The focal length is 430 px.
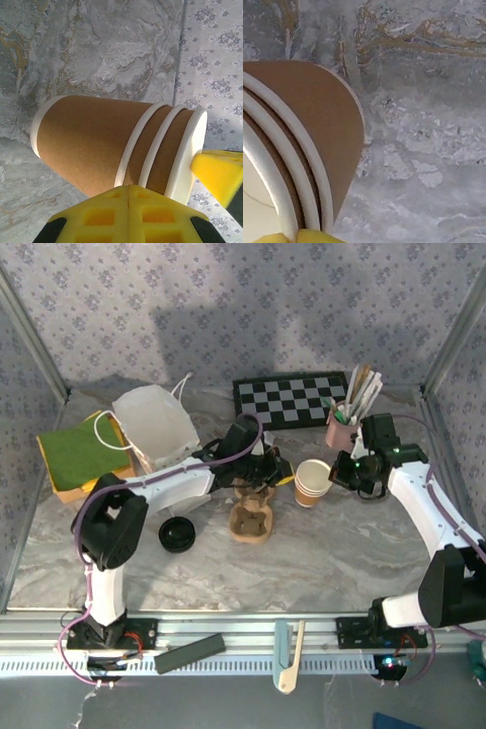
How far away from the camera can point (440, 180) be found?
228mm

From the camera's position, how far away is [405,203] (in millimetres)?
236

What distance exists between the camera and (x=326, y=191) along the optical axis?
4.48 inches

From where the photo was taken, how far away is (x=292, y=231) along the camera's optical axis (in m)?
0.09

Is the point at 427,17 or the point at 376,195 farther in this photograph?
the point at 376,195

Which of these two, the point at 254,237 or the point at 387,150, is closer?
the point at 254,237

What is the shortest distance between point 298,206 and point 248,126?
0.071 feet

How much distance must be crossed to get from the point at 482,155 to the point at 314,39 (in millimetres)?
105

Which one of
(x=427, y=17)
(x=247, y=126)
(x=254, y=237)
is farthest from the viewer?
(x=427, y=17)

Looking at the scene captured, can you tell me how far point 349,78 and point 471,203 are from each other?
8.8cm

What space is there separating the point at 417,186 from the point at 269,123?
149 mm

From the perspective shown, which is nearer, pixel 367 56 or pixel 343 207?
pixel 367 56

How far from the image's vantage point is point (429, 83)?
22.0 cm

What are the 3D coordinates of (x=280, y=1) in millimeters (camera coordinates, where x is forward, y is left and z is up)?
(234, 48, 68)

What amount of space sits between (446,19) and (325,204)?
0.434 feet

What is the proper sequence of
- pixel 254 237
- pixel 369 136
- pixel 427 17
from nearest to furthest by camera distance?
pixel 254 237 → pixel 427 17 → pixel 369 136

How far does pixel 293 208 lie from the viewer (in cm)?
9.0

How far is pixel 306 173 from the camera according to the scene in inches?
3.98

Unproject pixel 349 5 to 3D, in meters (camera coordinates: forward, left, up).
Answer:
(0.224, 0.008, 0.061)

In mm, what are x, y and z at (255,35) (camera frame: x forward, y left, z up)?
(243, 64, 51)

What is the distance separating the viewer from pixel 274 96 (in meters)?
0.11

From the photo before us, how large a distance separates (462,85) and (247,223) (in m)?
0.12

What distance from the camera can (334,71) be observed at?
0.762 feet
